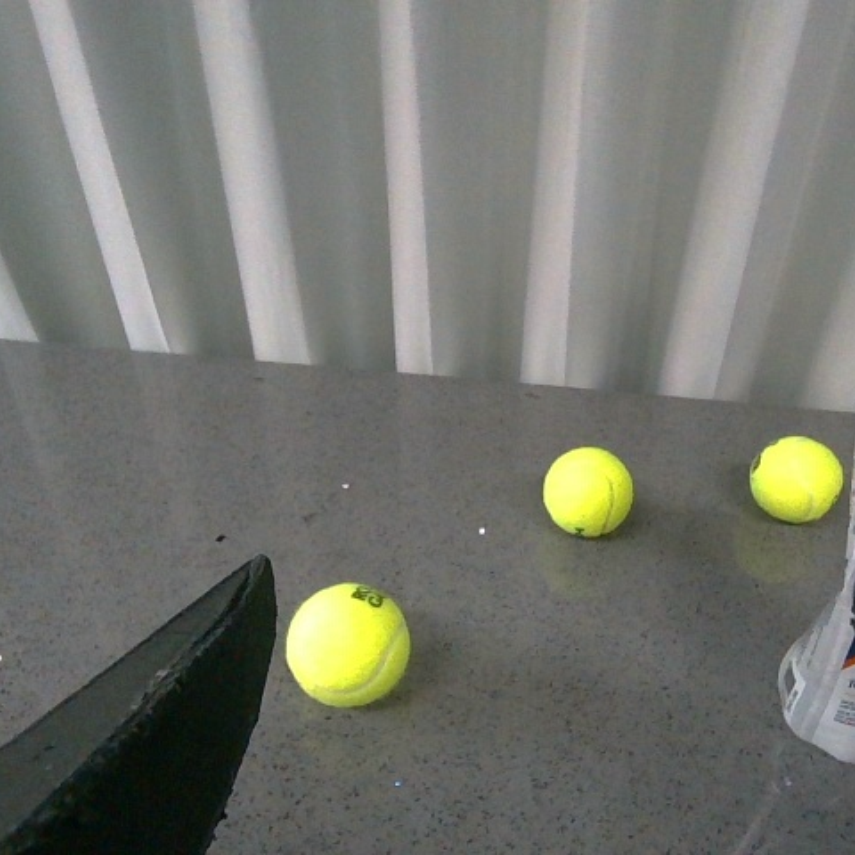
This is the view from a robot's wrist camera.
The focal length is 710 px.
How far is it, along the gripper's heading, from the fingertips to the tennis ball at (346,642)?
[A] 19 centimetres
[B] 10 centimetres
A

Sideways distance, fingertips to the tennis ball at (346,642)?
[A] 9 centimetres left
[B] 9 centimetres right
A

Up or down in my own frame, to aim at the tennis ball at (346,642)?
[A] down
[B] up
A

